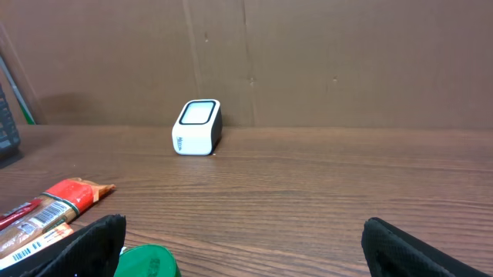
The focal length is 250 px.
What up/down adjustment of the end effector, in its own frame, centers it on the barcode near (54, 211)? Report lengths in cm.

18.1 cm down

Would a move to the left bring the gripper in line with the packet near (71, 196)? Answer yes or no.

yes

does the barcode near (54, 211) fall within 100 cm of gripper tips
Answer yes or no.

yes

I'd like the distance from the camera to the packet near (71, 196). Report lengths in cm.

39.6 cm

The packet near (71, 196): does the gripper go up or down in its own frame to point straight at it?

down

